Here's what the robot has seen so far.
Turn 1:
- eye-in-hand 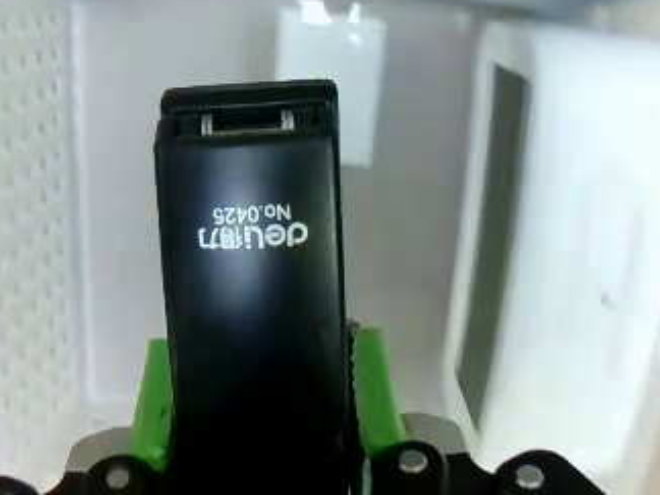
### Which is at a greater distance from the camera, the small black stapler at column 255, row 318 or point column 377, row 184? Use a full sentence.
Between the small black stapler at column 255, row 318 and point column 377, row 184, the greater distance from the camera belongs to point column 377, row 184.

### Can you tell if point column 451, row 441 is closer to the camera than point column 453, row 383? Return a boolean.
true

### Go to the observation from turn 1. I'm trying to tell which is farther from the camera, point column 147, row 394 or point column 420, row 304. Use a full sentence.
For point column 147, row 394 versus point column 420, row 304, the deeper object is point column 420, row 304.

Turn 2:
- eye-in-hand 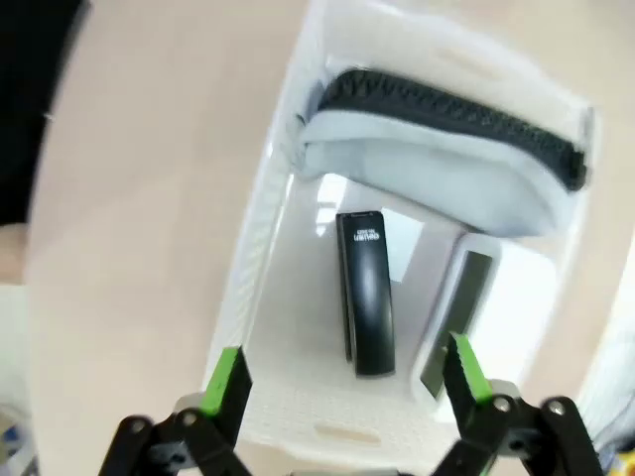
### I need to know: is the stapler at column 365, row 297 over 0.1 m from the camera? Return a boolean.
true

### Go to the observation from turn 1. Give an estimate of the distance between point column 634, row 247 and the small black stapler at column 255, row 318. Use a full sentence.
distance from point column 634, row 247 to the small black stapler at column 255, row 318 is roughly 0.126 m

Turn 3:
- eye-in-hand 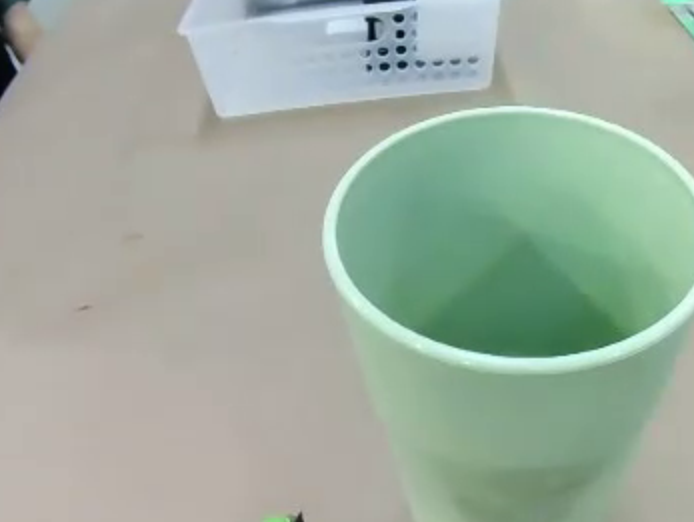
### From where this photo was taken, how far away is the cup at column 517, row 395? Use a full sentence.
The estimated depth of the cup at column 517, row 395 from the camera is 0.129 m.

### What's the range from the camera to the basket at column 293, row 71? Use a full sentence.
The distance from the camera to the basket at column 293, row 71 is 0.477 m.

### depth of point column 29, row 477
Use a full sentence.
Point column 29, row 477 lies at roughly 0.311 m from the camera.

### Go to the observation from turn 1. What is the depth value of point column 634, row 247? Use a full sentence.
Along the camera's viewing axis, point column 634, row 247 is 0.193 m out.

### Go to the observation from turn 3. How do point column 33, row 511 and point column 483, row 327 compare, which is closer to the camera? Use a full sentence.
Looking at point column 33, row 511 and point column 483, row 327, what sits nearer the lens is point column 483, row 327.

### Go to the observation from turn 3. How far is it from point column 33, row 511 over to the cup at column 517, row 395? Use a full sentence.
Point column 33, row 511 and the cup at column 517, row 395 sit about 0.259 m from each other.

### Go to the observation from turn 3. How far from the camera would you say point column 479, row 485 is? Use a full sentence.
The image puts point column 479, row 485 at a depth of 0.163 m.

